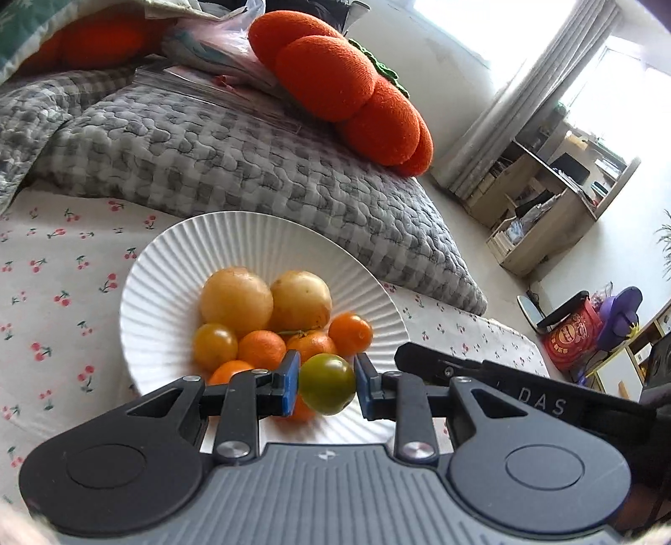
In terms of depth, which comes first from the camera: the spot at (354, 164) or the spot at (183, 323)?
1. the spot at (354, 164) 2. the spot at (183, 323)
2

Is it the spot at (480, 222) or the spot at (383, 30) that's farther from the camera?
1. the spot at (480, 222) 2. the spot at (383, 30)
1

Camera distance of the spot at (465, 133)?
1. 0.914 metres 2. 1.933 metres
2

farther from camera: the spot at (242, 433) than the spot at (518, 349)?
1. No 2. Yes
1

